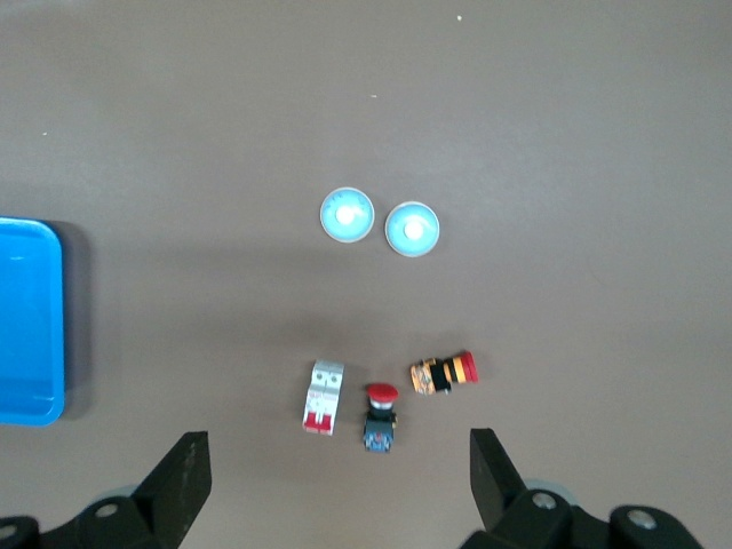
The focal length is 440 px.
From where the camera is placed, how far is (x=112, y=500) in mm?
106

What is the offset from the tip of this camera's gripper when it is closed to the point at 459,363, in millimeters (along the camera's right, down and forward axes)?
(119, 44, 363)

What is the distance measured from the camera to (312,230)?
1.768ft

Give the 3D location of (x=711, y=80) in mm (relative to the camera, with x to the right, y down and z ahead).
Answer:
(384, -219, 491)

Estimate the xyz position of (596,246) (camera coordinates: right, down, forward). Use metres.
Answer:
(0.271, -0.036, 0.524)

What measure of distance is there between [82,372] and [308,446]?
0.314m

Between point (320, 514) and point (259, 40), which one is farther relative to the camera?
point (320, 514)

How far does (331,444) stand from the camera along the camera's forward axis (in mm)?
577

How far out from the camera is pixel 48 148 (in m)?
0.539

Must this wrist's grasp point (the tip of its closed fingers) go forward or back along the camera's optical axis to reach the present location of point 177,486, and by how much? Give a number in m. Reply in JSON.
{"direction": "back", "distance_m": 0.039}

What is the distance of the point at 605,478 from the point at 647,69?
19.65 inches

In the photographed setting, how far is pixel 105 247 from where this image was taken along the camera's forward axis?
0.554 meters

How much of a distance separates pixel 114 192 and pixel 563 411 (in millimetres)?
623

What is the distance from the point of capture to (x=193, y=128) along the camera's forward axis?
1.733 ft

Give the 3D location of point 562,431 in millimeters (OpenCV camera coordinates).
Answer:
(246, 198, 559)

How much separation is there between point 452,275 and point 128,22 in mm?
485

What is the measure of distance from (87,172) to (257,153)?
0.707 ft

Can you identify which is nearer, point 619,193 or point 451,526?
point 619,193

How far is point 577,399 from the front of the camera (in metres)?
0.552

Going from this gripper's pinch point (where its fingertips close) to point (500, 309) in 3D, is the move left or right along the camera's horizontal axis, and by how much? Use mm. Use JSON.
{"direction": "right", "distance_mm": 172}

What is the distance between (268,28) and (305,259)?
0.890 ft

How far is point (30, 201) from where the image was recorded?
54.9 cm

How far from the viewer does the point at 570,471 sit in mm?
566

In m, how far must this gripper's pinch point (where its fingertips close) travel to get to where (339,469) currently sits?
0.462
